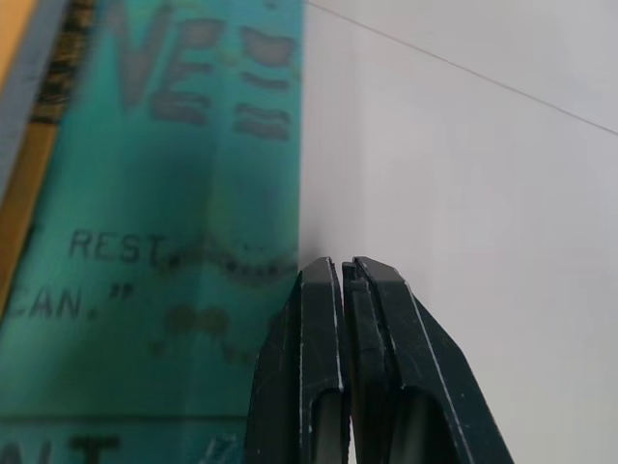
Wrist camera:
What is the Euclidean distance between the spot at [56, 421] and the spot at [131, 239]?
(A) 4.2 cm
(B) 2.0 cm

A

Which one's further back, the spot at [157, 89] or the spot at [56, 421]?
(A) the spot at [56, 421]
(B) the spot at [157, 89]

B

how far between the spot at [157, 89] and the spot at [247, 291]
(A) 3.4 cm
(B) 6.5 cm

B

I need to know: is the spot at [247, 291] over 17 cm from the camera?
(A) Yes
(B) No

B

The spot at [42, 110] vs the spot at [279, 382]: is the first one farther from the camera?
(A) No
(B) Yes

B

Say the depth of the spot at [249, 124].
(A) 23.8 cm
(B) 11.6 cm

B

